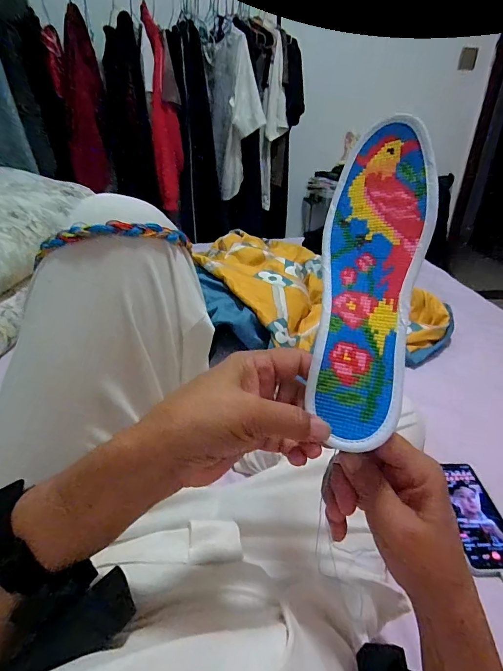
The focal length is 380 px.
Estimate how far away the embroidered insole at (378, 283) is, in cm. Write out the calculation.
Edges: (402, 115), (339, 451)
Actual size ≈ 24.1 cm
Size in the image = √((402 − 339)² + (451 − 115)²) = 342 px
Depth = focal length × actual size ÷ size in the image = 380 × 24.1 ÷ 342 = 26.8 cm
